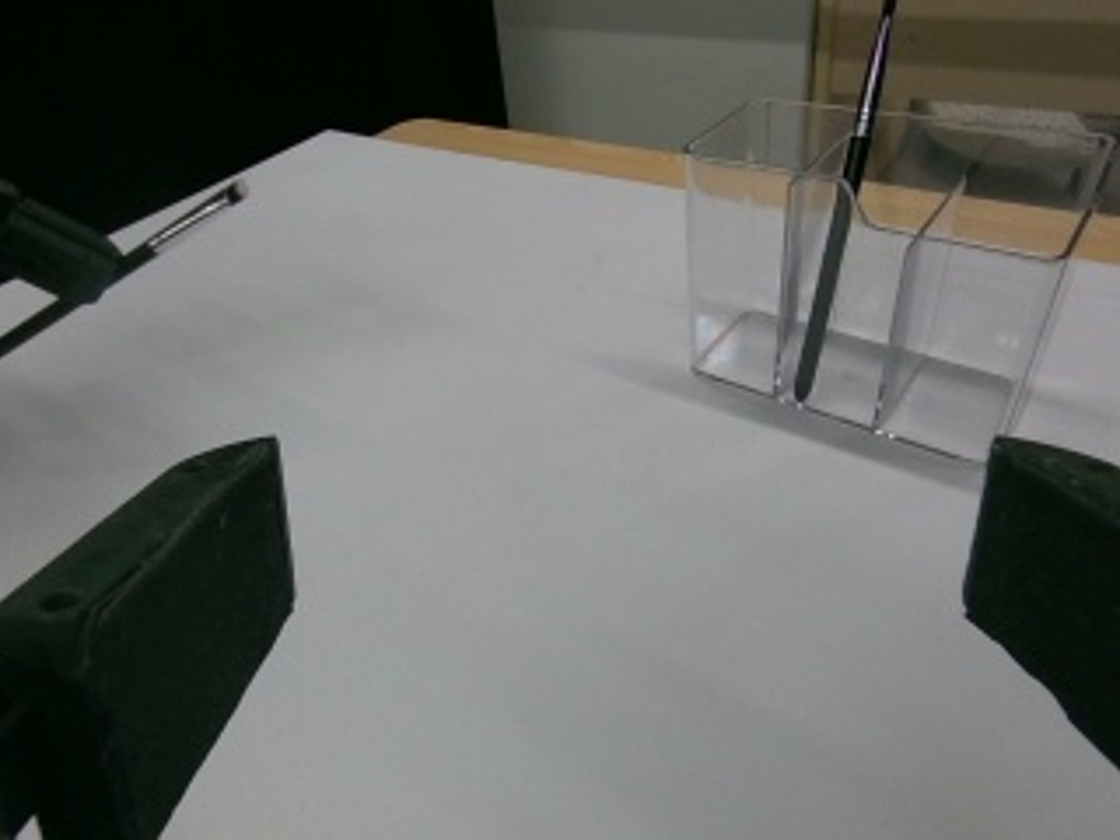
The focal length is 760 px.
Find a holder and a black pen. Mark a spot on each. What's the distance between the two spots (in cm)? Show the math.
Holder: at (971, 208), depth ≈ 27.9 cm
Black pen: at (862, 138), depth ≈ 27.8 cm
Offset across the image ≈ 4.8 cm
Depth offset = 27.9 - 27.8 = 0.1 cm
Straight-line distance = √(offset across the image² + depth offset²) = √(4.8² + 0.1²) = 4.8 cm
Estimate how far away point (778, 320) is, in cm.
29.2
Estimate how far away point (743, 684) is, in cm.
22.3
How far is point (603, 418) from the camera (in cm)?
32.4
